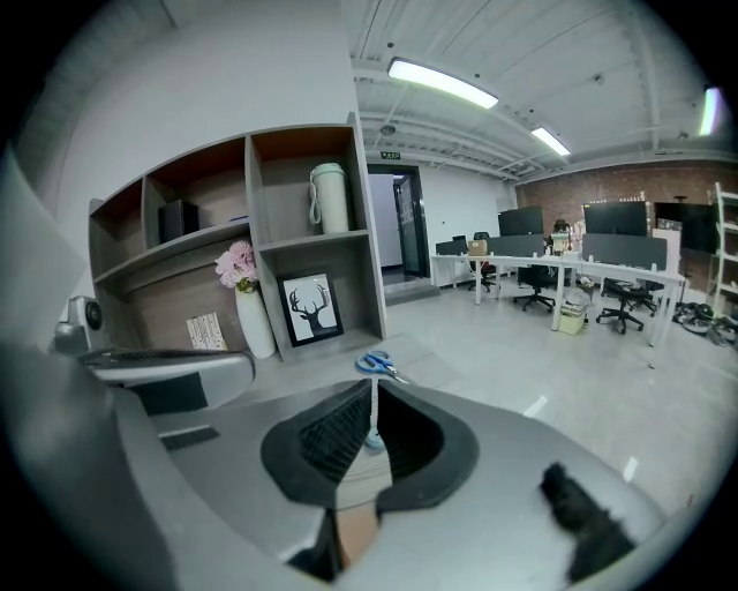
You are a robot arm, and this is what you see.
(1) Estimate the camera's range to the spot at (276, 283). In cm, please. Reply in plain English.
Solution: The camera is 42.5cm from the spot at (276, 283).
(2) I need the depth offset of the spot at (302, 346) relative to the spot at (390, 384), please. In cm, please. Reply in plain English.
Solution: That's about 35.9cm.
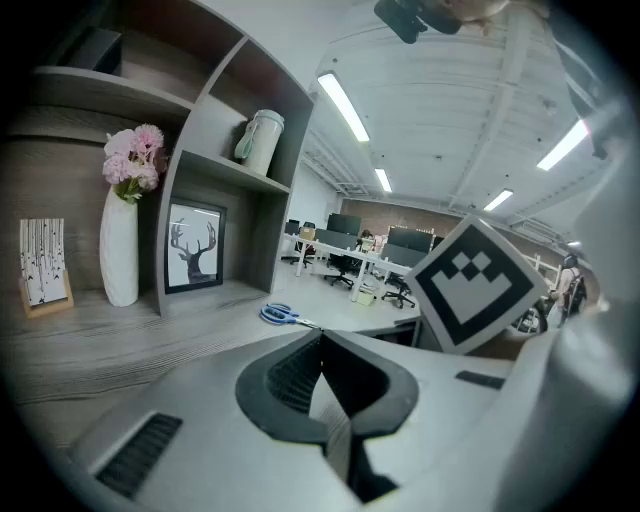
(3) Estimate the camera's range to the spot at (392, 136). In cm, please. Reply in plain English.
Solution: The camera is 202.4cm from the spot at (392, 136).
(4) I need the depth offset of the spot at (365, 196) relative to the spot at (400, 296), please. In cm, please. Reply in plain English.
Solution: That's about 206.3cm.
